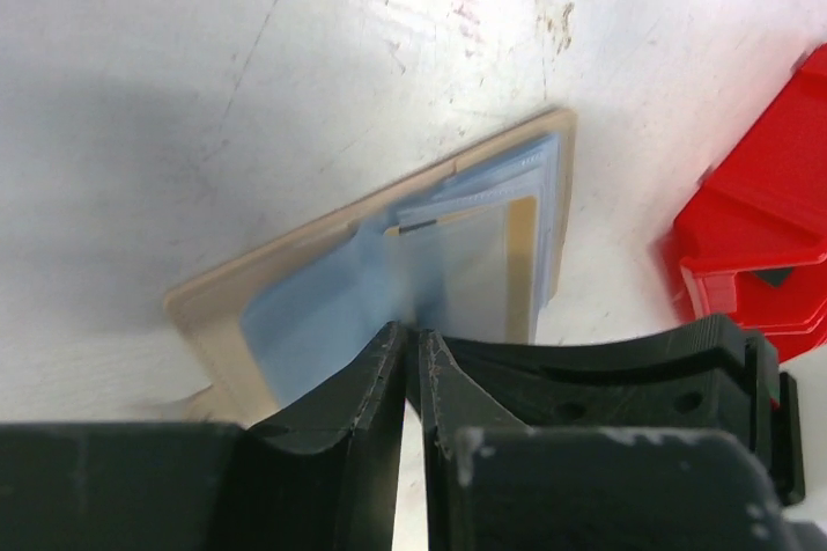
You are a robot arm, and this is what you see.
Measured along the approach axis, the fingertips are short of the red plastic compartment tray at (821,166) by 148 mm.
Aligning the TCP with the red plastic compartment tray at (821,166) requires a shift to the right.
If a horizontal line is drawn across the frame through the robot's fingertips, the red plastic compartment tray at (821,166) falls above it.
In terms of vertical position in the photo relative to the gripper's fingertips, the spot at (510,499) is further down.
